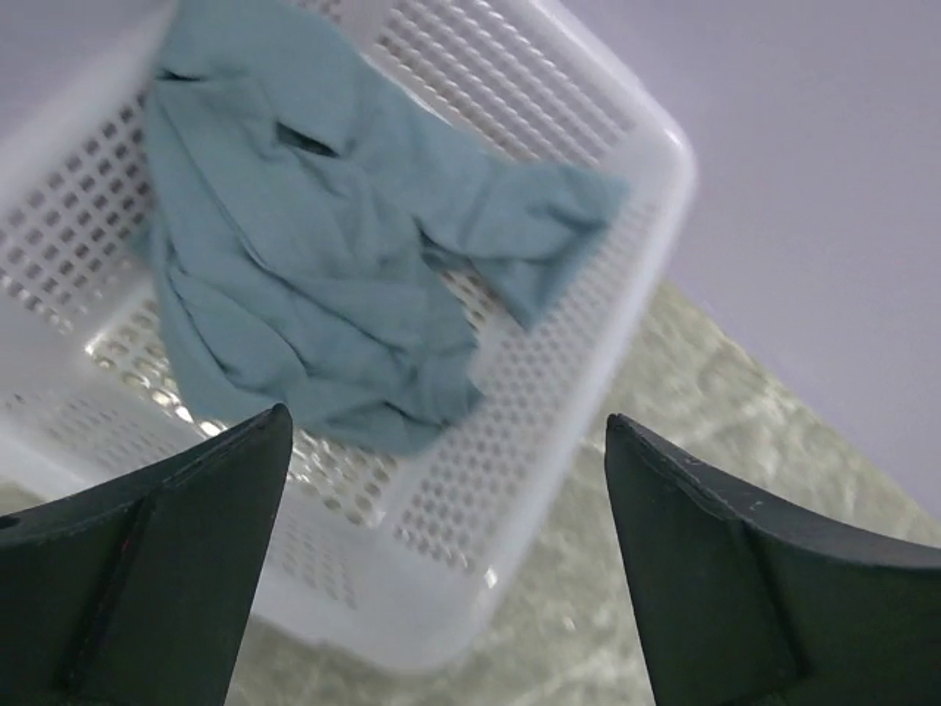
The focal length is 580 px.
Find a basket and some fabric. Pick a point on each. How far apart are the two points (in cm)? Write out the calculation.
Basket: pixel (397, 555), depth ≈ 30.7 cm
Fabric: pixel (318, 197), depth ≈ 28.8 cm
Difference in the image plane ≈ 18.9 cm
Depth difference = 30.7 − 28.8 = 1.9 cm
Distance = √(difference in the image plane² + depth difference²) = √(18.9² + 1.9²) = 19.0 cm
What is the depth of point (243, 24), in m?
0.255
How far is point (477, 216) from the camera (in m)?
0.361
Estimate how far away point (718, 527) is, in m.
0.081
